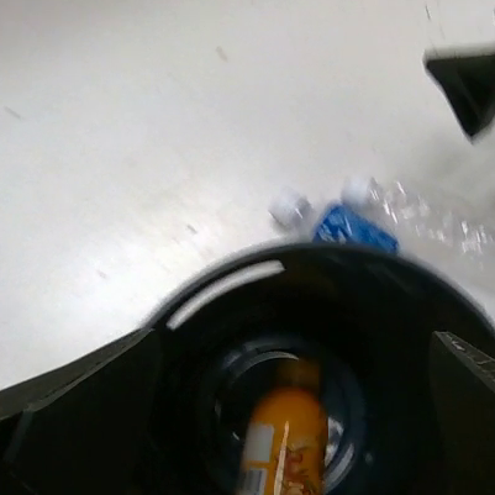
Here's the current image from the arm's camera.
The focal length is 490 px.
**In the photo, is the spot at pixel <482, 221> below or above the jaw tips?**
Above.

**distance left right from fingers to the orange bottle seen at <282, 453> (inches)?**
Left by 0.5 inches.

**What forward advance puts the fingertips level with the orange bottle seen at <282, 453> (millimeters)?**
Approx. 41 millimeters.

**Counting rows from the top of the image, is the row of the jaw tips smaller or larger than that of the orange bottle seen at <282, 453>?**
Smaller.

